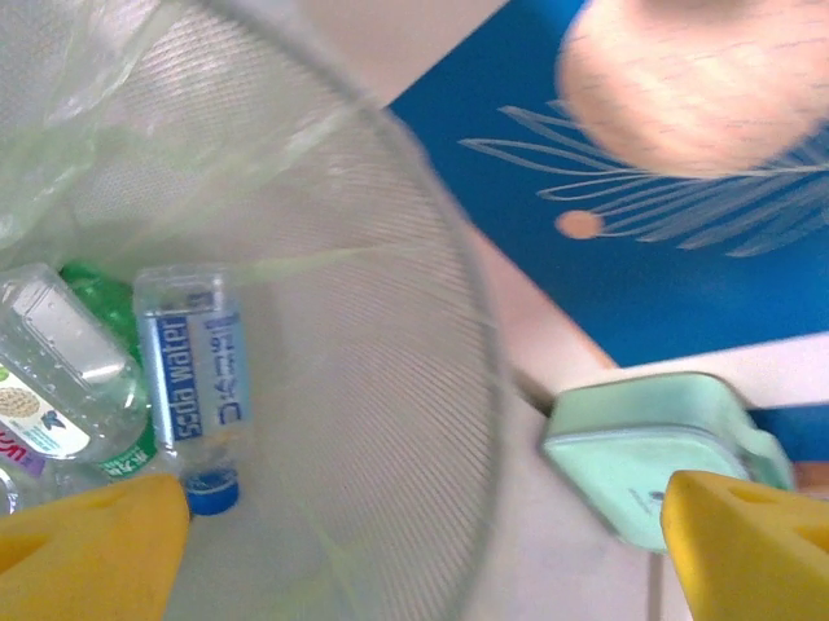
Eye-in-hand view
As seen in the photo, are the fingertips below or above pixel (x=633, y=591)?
above

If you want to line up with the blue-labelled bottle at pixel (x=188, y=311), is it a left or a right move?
left

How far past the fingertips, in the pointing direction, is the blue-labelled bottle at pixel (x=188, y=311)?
0.19 m

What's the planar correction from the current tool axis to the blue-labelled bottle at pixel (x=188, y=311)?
left 0.13 m and down 0.05 m

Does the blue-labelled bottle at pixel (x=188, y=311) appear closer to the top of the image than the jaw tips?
yes

